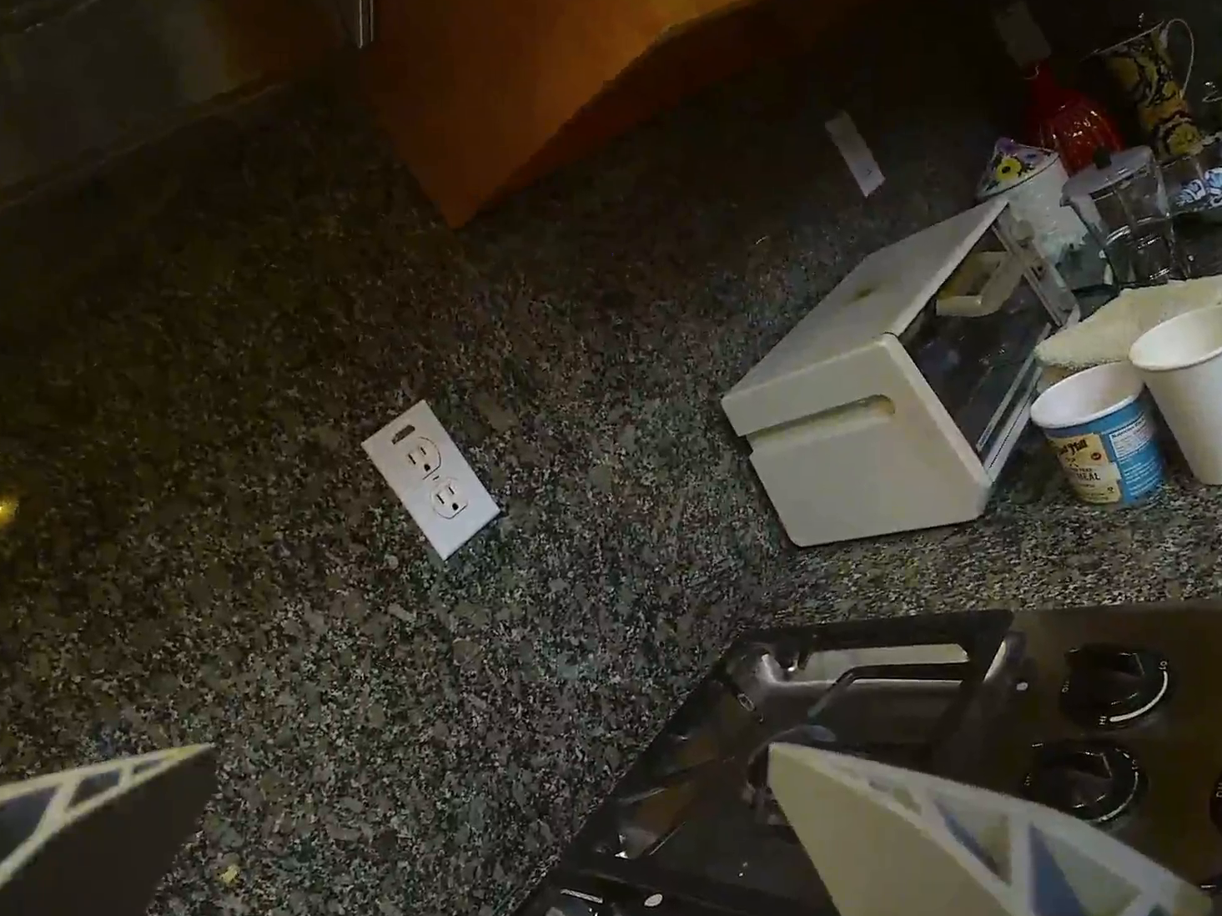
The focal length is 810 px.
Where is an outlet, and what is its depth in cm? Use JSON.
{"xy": [411, 451], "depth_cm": 64.3}
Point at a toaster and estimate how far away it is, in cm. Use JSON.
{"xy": [886, 411], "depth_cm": 68.1}
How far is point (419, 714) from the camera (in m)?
0.62
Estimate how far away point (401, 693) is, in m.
0.61
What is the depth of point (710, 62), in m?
0.63
